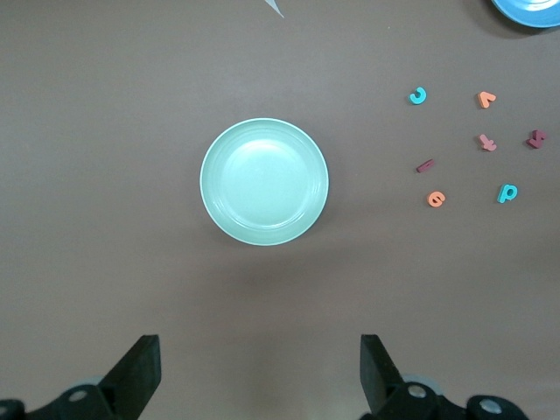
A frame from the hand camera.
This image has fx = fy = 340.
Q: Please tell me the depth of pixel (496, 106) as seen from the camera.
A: 53.2 cm
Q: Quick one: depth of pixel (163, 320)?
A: 58.8 cm
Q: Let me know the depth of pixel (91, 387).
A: 10.9 cm
